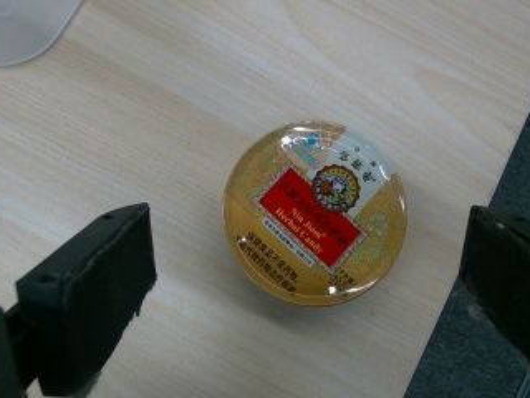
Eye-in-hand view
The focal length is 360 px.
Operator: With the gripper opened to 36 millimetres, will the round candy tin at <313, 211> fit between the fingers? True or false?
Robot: false
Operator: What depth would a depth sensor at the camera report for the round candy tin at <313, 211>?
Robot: Around 134 millimetres.
